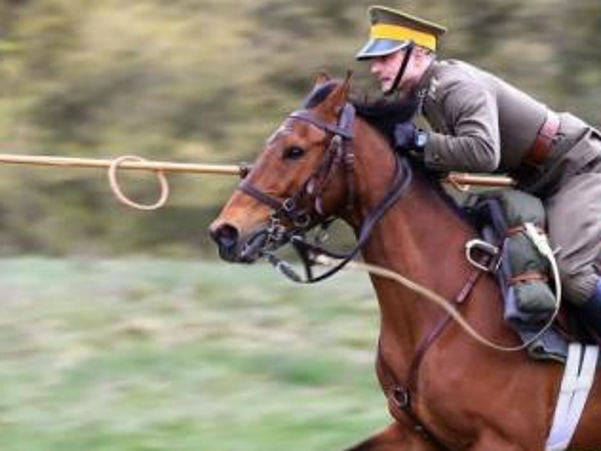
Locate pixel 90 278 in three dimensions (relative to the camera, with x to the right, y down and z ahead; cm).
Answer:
(-177, 45, 3634)

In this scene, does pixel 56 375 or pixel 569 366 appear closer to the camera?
pixel 569 366

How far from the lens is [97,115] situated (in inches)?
1836

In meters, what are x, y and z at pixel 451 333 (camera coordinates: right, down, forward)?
(0.67, 0.48, 19.06)

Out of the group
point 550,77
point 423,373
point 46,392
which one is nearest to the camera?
point 423,373

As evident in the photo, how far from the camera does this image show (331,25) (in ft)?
145

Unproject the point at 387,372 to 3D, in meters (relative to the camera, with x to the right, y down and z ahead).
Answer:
(0.39, 0.65, 19.27)

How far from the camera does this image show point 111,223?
152 ft

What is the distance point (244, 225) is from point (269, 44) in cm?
2602

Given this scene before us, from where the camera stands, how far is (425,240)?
19.3 m

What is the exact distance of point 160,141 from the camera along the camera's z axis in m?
44.9

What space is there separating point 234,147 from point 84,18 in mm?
5185

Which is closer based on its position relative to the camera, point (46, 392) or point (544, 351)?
point (544, 351)

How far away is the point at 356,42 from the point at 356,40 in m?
0.04

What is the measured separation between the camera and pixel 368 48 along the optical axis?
18.7 m

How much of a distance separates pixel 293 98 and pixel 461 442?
25.2 metres

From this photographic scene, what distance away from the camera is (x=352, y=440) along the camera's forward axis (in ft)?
99.2

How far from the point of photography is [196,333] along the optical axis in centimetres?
3423

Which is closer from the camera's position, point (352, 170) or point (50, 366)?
point (352, 170)

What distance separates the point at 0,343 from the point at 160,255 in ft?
40.4

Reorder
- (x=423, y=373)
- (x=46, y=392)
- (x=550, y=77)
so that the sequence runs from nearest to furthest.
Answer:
(x=423, y=373), (x=46, y=392), (x=550, y=77)

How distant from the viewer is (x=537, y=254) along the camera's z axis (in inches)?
742

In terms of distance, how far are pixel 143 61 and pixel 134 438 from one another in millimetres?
15582
